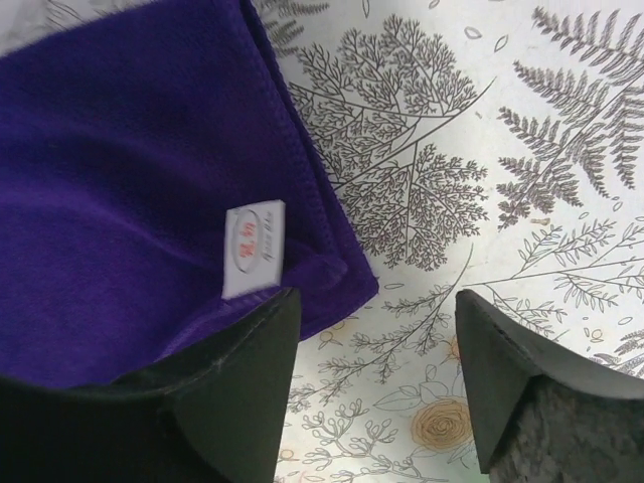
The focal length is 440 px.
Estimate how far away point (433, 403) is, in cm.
23.8
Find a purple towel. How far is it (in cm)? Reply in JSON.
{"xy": [128, 130], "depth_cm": 15.6}
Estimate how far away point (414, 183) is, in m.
0.188
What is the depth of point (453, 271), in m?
0.207
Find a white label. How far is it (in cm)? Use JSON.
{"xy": [255, 220], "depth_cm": 16.6}
